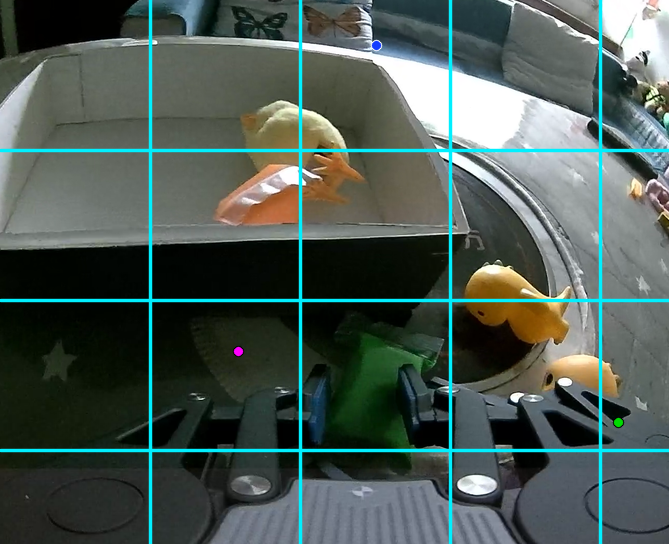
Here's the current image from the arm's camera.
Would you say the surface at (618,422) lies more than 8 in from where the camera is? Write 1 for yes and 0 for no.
0
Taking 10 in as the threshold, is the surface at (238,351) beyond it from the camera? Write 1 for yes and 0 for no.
0
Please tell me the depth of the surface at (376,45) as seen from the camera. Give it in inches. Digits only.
55
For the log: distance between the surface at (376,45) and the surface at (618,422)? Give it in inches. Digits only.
63
